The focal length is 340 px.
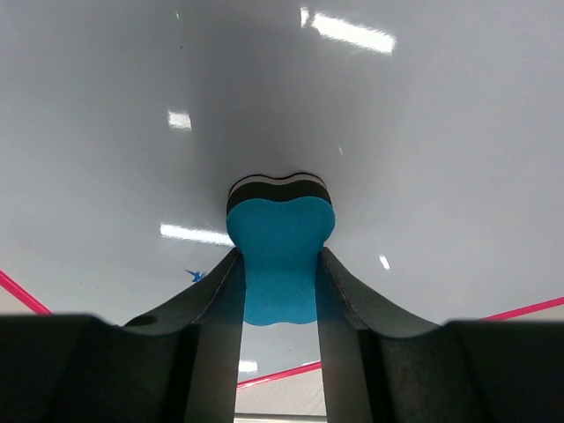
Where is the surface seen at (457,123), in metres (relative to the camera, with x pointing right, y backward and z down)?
(0.069, -0.135, -0.037)

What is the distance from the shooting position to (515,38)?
0.12 meters

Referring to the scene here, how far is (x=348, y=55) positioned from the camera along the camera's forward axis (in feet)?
0.38

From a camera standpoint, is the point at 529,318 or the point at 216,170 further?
the point at 529,318

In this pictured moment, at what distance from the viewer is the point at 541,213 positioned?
16.7 cm

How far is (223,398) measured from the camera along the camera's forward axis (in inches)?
3.66

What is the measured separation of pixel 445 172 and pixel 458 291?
0.09m

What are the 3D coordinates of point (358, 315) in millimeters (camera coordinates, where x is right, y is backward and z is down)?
(17, -78, 23)

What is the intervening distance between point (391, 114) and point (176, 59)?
0.08 m

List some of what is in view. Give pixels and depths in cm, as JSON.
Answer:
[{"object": "eraser", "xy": [280, 225], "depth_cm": 13.4}, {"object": "board", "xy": [397, 132], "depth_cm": 13.5}]

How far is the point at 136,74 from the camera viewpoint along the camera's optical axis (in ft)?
0.37

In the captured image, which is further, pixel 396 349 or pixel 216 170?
pixel 216 170

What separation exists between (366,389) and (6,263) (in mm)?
170

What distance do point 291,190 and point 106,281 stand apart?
105 mm

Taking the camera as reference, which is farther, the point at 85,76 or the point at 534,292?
the point at 534,292

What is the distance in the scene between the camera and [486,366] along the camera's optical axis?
1.26 inches

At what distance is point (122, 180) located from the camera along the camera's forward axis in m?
0.14

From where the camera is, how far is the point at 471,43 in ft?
0.39
